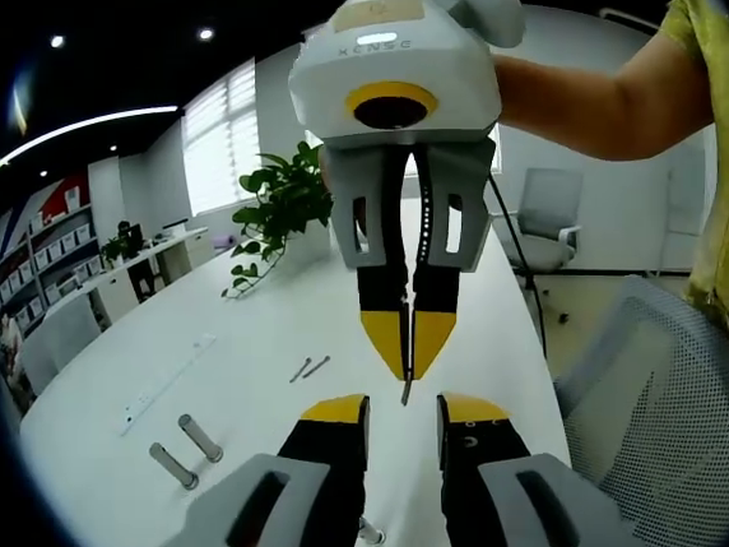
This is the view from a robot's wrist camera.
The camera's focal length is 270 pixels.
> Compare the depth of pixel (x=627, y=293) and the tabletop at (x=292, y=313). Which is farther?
The tabletop at (x=292, y=313) is deeper.
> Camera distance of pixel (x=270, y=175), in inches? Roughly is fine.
I'd estimate 28 inches.
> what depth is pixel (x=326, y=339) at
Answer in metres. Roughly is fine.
The depth is 0.42 metres.
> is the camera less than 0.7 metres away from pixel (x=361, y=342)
yes
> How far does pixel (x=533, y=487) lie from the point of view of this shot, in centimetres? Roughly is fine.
Its depth is about 4 centimetres.
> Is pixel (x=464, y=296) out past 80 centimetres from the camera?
no
